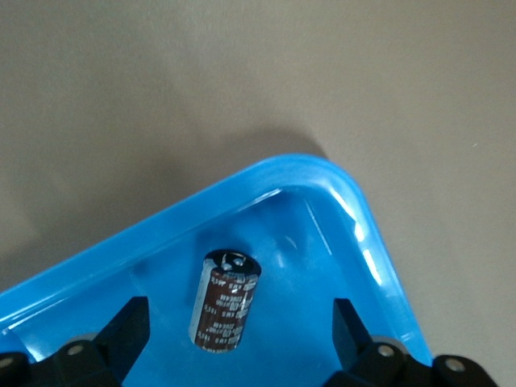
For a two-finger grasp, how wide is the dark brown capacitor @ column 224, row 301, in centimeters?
2.8 cm
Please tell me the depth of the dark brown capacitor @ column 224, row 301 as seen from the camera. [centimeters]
15.1 cm
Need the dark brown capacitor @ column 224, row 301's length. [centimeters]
5.2 cm
